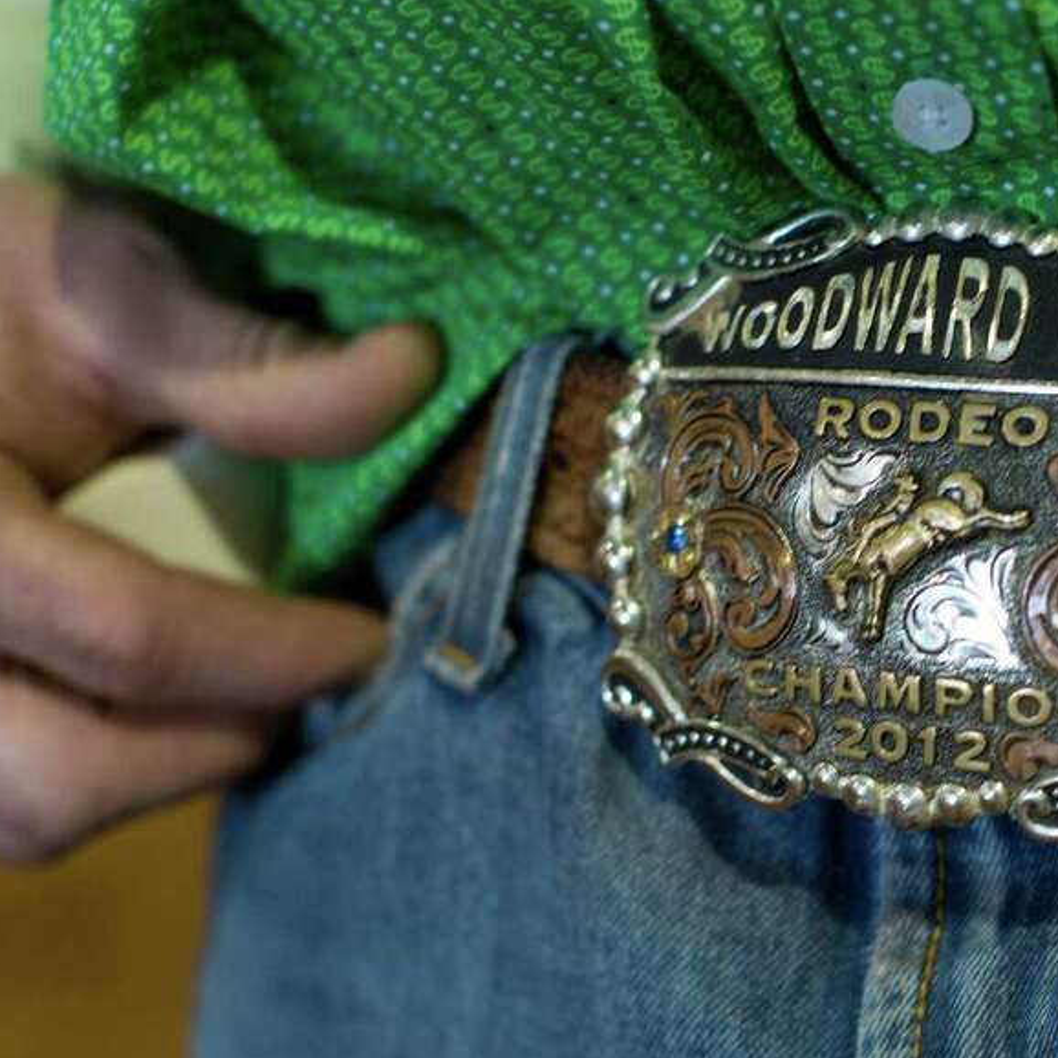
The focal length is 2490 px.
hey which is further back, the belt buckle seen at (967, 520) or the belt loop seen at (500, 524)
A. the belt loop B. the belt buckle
A
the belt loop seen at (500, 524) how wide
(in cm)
1.0 centimeters.
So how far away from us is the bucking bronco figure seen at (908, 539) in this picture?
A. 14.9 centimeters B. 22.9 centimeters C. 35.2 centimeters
C
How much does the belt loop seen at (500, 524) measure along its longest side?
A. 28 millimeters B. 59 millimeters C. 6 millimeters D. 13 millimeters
B
